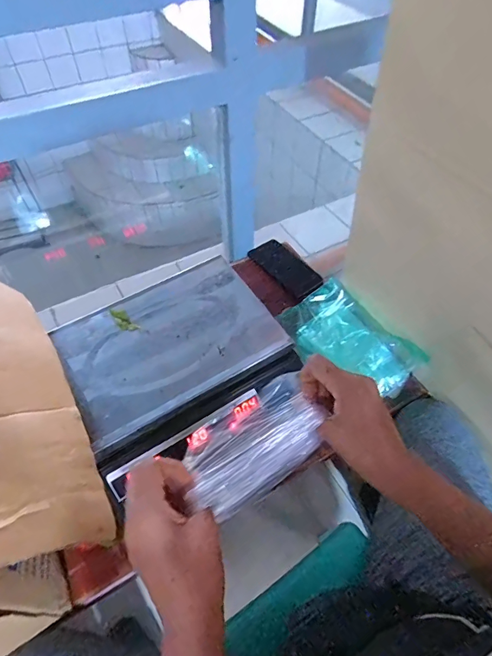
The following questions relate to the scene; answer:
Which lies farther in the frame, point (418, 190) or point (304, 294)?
point (304, 294)

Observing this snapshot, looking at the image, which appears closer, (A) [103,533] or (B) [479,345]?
(A) [103,533]

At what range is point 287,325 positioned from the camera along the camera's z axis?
2.573ft

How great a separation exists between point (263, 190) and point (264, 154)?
0.188 m

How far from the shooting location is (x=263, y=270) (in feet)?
2.840

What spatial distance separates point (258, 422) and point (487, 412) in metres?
0.397

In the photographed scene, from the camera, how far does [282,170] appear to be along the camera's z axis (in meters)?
2.154

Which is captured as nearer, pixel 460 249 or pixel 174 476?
pixel 174 476

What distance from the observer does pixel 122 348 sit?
2.061 ft

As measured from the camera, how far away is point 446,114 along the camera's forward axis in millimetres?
427

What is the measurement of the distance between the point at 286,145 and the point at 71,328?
175.8 cm

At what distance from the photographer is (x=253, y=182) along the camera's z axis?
7.700ft

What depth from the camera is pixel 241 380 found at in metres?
0.609

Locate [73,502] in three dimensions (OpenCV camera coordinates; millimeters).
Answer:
(-176, 178, 417)

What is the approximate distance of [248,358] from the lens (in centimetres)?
61.1

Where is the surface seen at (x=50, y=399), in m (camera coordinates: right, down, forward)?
(-0.236, 0.087, 0.493)

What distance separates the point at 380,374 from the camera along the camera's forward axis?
67.6cm

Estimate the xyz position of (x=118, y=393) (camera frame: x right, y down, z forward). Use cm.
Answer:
(-18.0, 9.2, 57.8)

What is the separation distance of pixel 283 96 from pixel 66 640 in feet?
7.283

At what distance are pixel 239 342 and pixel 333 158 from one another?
1.498m

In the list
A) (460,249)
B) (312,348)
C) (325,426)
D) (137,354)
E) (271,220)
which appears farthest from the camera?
(271,220)

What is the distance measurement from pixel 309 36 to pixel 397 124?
1.890m

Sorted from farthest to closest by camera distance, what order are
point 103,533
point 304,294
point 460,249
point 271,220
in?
point 271,220
point 304,294
point 460,249
point 103,533
